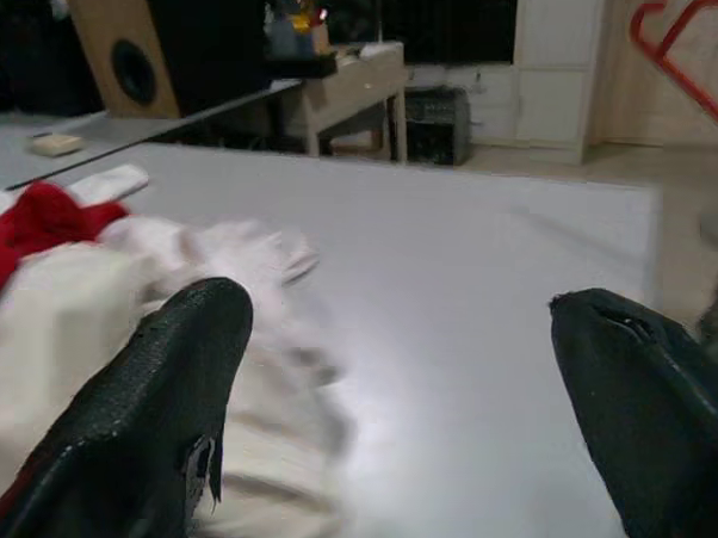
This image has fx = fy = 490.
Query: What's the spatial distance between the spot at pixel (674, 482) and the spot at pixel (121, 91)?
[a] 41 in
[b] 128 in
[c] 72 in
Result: a
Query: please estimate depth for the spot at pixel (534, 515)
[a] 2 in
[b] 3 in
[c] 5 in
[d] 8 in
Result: d
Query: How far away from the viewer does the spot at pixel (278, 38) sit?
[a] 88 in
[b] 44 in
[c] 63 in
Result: b
